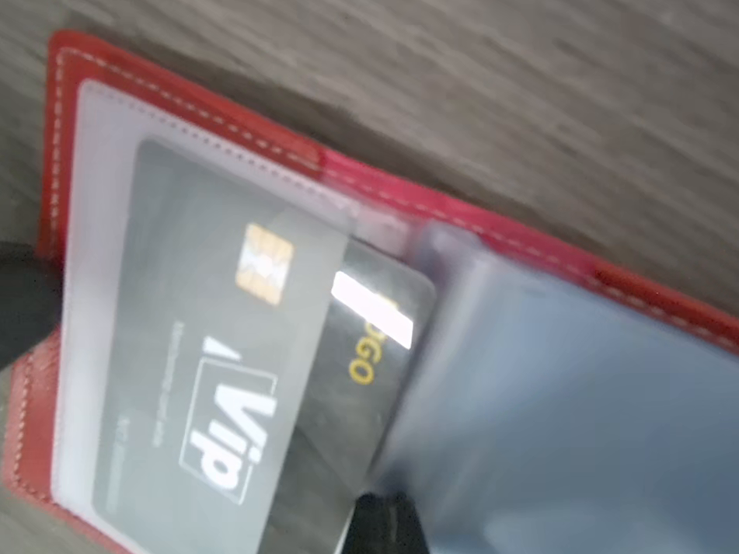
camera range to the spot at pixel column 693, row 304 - 7.0 cm
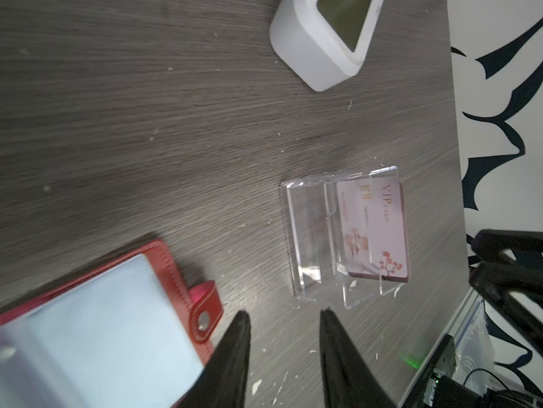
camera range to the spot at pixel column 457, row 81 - 46.1 cm
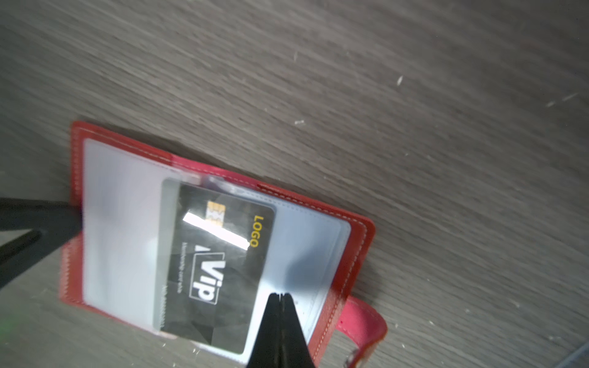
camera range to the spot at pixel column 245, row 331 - 11.4 cm
